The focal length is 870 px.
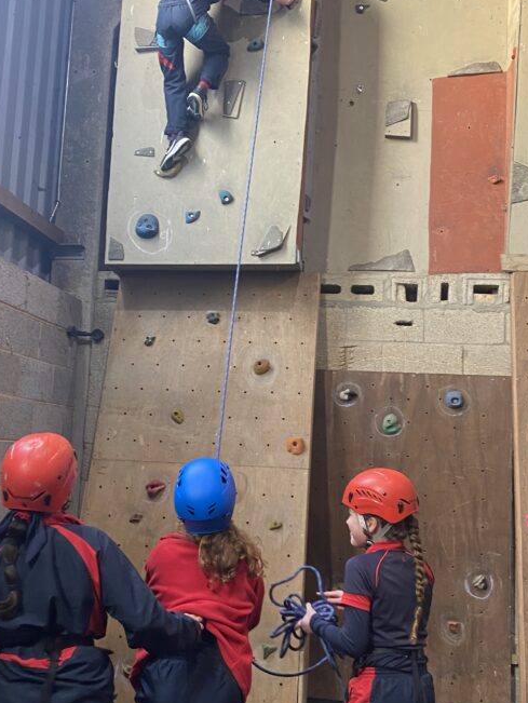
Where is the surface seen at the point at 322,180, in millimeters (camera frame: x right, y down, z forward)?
(312, -918, 4682)

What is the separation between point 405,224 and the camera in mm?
4590

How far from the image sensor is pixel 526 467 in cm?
402

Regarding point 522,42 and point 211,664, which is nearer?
point 211,664

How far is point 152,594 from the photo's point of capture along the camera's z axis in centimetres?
216

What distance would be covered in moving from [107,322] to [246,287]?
0.83 meters

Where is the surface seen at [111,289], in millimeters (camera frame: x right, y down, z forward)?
(-838, -339, 4754)

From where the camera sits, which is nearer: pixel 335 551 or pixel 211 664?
pixel 211 664

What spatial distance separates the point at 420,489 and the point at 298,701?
1139 millimetres

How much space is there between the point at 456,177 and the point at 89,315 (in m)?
2.10

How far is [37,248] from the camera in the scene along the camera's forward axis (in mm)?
4614

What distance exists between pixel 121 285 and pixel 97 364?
46 cm

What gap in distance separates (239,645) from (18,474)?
0.75 meters

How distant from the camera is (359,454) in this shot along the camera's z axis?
4344mm

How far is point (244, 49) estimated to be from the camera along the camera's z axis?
4.50 metres

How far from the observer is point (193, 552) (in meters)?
2.37

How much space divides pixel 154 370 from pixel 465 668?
80.7 inches

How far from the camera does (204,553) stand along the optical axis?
7.63ft

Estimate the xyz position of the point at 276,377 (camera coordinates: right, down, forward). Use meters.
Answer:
(0.06, 0.13, 4.31)

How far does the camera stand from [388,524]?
245 centimetres
